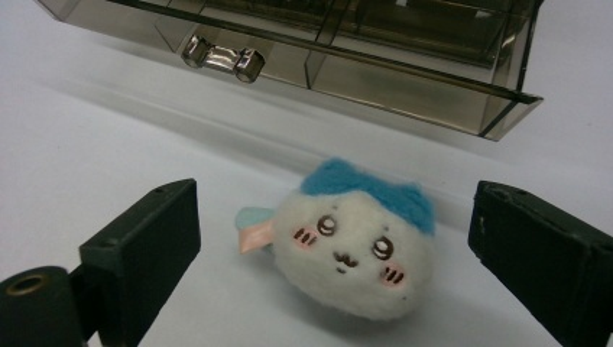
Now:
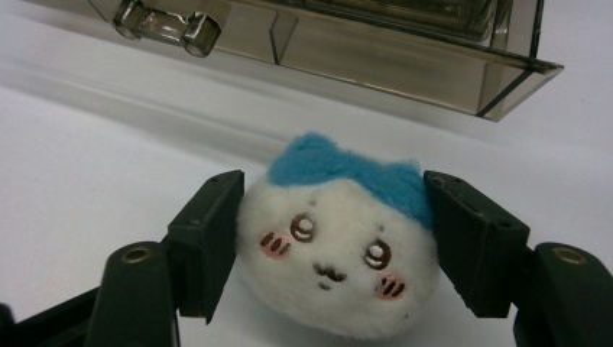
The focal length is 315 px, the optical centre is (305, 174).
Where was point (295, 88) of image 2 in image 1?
[324, 108]
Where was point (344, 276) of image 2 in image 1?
[357, 263]
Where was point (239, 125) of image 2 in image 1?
[274, 138]
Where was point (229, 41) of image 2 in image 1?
[270, 68]
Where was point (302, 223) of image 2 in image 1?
[326, 222]
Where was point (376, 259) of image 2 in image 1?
[382, 252]
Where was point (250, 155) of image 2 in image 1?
[283, 164]
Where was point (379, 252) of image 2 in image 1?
[384, 247]
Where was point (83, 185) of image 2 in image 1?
[145, 184]
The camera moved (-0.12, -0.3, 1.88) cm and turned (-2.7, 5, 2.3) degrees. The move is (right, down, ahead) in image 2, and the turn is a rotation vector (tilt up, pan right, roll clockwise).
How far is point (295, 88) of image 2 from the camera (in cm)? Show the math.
Same point in image 1: (324, 108)
Lens distortion: small
Without the rotation = (324, 108) rotated by (2.7, -5, -2.3) degrees = (294, 92)
Disparity in y = 92 - 88 = 4 px, too small to triangulate
Estimated depth ≈ 15.1 cm
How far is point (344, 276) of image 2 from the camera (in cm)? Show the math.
Same point in image 1: (357, 263)
Lens distortion: small
Without the rotation = (357, 263) rotated by (2.7, -5, -2.3) degrees = (332, 245)
Disparity in y = 245 - 276 = -31 px
Pixels from centre = 245 - 174 = 71 px
Depth = (focal length * move down - pixels from centre * move ahead) / disparity = (315 * (-0.3) - 71 * 1.88) / (-31) = (-94.5 - 133.48) / (-31) = -227.98 / (-31) = 7.4 cm
